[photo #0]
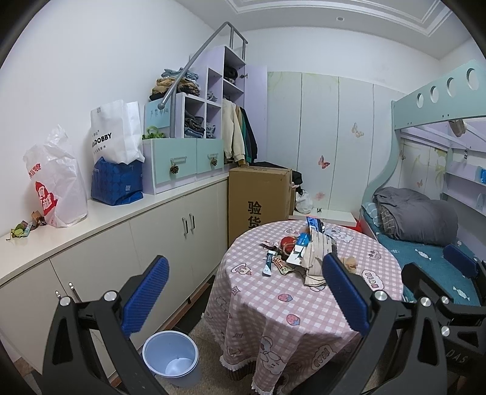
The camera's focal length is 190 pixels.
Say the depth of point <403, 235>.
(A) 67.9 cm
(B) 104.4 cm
B
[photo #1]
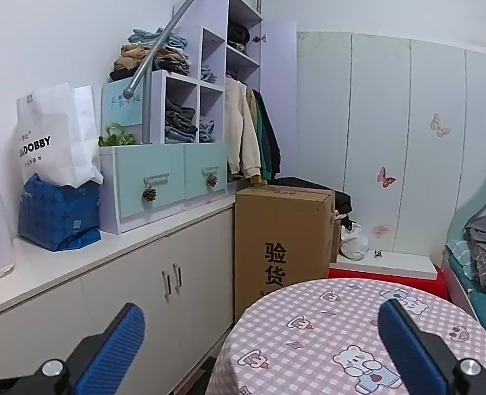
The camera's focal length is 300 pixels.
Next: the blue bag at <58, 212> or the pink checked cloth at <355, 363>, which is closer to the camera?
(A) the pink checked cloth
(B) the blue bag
A
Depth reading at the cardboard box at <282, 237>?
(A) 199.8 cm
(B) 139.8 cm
B
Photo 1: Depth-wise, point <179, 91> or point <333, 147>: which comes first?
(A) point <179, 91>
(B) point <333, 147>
A
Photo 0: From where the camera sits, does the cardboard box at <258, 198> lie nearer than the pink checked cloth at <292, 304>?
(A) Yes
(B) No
B
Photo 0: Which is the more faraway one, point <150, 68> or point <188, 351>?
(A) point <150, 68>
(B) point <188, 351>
A
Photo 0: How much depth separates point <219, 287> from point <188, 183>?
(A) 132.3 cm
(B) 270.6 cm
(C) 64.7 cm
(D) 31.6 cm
C
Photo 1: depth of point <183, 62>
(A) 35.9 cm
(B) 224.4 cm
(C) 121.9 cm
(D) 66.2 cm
C
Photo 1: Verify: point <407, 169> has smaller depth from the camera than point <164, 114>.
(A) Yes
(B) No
B
